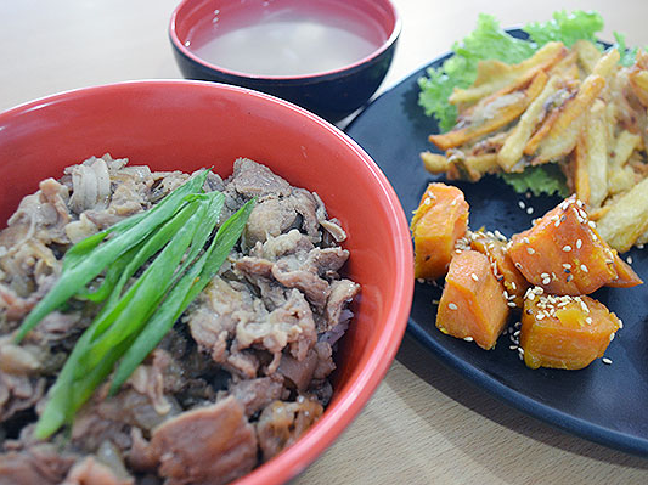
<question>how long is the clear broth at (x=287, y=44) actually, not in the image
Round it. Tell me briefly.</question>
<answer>3 in end to end.</answer>
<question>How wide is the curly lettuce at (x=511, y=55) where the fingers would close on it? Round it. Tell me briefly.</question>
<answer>Just about 3 in.</answer>
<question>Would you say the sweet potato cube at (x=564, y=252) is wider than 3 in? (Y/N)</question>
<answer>N.</answer>
